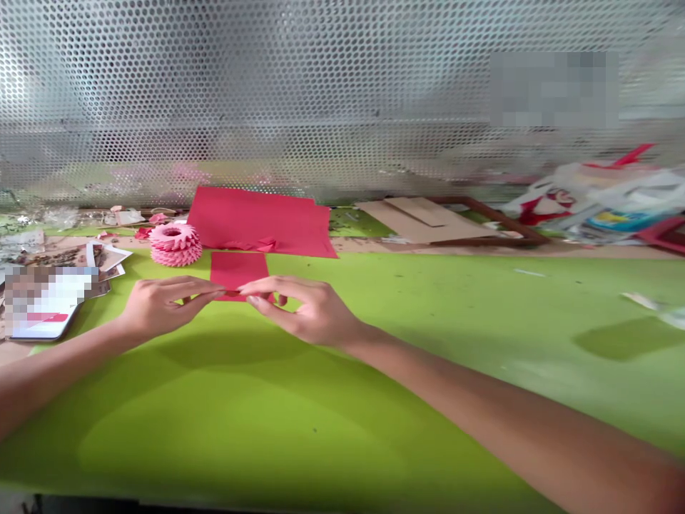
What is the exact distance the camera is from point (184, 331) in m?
0.262

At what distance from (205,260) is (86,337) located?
264mm

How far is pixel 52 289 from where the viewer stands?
0.197 meters

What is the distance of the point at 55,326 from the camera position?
166 mm

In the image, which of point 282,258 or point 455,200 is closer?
point 282,258

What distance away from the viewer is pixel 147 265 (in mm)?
320

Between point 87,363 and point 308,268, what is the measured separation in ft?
1.277

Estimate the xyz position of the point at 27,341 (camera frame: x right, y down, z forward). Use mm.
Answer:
(-361, 154, 140)

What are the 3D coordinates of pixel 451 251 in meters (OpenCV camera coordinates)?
(0.194, -0.017, 0.674)

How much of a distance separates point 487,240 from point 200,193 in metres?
0.642

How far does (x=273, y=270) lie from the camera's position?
1.422 feet

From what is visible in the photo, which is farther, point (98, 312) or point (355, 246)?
point (355, 246)

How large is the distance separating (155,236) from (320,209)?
1.345 feet

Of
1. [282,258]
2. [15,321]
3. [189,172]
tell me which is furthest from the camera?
[189,172]

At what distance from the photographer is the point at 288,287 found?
0.830ft

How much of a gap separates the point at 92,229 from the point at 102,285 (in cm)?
26.2

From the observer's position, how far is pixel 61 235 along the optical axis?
0.961 ft

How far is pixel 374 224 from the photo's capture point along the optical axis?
27.43 inches

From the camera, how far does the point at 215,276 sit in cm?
36.2

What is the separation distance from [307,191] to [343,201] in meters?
0.123

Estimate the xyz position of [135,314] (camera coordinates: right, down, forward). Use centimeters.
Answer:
(-19.2, 8.6, 17.7)

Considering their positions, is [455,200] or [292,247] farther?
[455,200]

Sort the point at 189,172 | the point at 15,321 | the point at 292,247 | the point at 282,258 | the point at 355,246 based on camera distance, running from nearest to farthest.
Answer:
1. the point at 15,321
2. the point at 282,258
3. the point at 292,247
4. the point at 355,246
5. the point at 189,172
